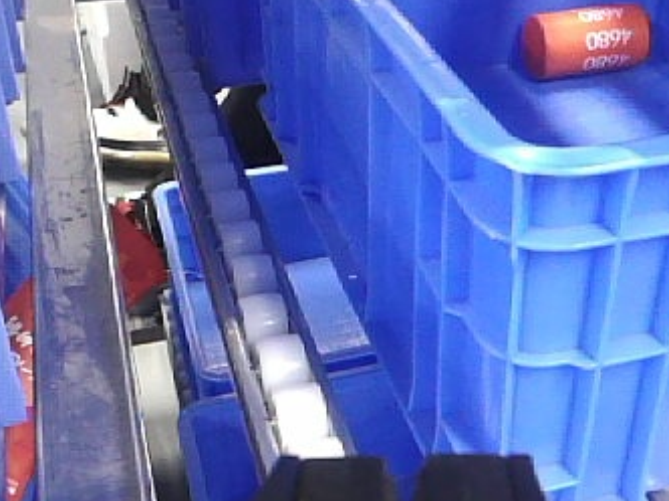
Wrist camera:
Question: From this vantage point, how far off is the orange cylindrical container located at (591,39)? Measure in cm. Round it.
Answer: ~69 centimetres

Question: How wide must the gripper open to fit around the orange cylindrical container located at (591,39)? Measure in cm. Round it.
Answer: ~4 centimetres

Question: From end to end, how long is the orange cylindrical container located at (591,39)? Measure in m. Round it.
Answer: ~0.09 metres

